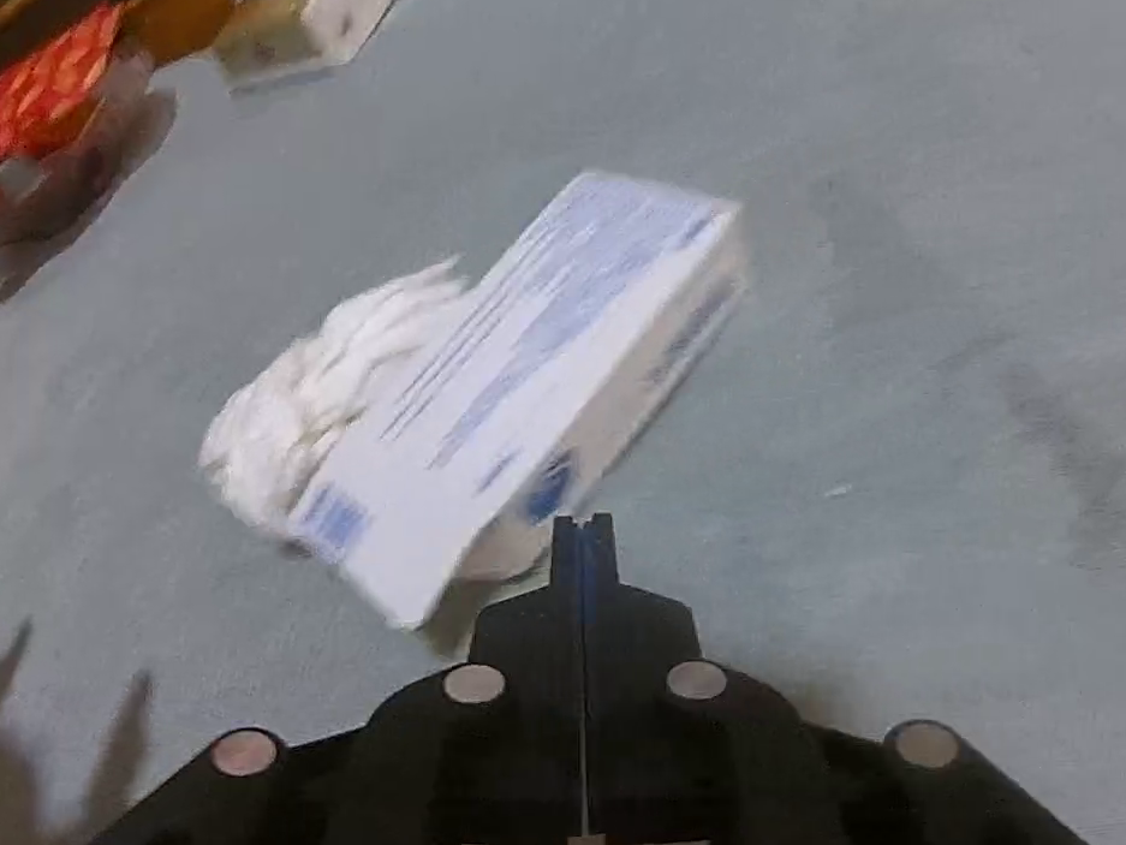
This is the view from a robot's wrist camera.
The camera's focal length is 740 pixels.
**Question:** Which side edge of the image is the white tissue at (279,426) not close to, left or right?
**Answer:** right

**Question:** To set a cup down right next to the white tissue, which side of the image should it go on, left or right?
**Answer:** left

